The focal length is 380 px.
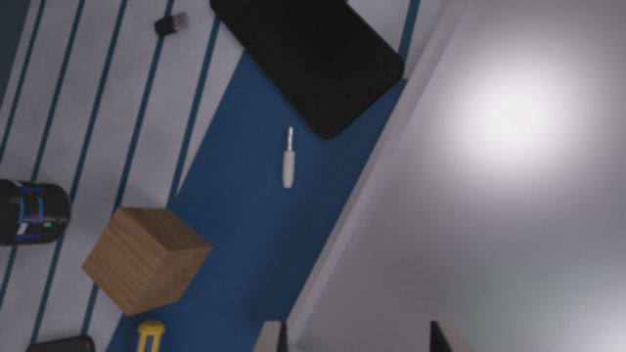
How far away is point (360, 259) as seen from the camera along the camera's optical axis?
0.817 feet

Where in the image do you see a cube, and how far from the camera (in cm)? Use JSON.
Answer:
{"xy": [145, 258], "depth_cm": 24.4}

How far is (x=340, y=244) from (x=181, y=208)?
13.6cm

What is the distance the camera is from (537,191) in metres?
0.22

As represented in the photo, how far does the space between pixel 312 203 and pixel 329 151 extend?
3.9 cm

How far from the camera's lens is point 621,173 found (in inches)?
8.31

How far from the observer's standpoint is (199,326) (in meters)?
0.28

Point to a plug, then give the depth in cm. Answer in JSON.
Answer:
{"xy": [289, 160], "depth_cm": 26.8}

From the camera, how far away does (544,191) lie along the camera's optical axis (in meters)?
0.22

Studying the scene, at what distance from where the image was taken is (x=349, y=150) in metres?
0.26

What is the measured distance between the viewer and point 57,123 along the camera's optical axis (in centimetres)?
35.2

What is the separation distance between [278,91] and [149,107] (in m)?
0.12

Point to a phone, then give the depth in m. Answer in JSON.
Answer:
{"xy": [315, 56], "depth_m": 0.270}

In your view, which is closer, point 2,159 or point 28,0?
point 2,159

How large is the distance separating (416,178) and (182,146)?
0.605ft

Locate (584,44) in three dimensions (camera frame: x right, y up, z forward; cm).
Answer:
(16.0, 7.7, 22.4)

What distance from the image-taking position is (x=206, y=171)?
29.6 cm

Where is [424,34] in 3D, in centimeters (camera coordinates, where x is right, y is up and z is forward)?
(7.6, 9.6, 25.8)

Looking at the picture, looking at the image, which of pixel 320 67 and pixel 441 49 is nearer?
pixel 441 49

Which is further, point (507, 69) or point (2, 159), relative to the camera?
point (2, 159)
